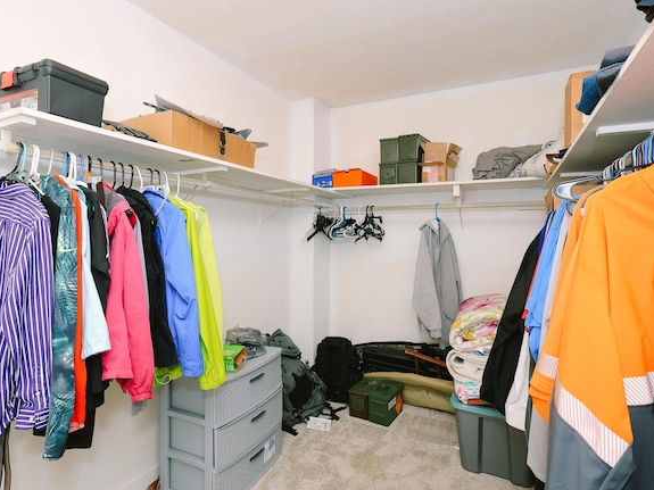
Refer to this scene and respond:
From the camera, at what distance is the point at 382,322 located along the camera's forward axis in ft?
11.5

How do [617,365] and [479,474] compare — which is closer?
[617,365]

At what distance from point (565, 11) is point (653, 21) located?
5.70 ft

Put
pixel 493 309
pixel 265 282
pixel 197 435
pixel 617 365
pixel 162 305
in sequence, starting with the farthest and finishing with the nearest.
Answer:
pixel 265 282
pixel 493 309
pixel 197 435
pixel 162 305
pixel 617 365

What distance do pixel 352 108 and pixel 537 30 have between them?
5.33ft

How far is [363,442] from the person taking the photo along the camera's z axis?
2625 millimetres

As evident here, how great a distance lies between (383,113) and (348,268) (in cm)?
143

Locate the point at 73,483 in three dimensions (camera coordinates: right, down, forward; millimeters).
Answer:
(-1172, 1102, 1805)

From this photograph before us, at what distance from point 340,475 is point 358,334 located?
1433 mm

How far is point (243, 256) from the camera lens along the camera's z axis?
287cm

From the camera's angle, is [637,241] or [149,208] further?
[149,208]

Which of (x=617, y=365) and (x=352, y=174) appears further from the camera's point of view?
(x=352, y=174)

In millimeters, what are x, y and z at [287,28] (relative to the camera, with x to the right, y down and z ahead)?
(-235, -1271, 2275)

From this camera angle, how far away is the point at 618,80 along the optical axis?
950 mm

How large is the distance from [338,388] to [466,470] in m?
1.12

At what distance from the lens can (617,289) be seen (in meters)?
0.84

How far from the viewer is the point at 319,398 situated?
9.98 ft

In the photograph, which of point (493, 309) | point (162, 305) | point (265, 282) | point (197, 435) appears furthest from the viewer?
point (265, 282)

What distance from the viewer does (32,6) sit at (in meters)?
1.60

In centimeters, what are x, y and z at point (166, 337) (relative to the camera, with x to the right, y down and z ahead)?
(-65, 37, 158)

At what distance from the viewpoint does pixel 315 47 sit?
2.49 metres

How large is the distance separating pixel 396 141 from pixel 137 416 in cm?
253

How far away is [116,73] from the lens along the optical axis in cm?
195
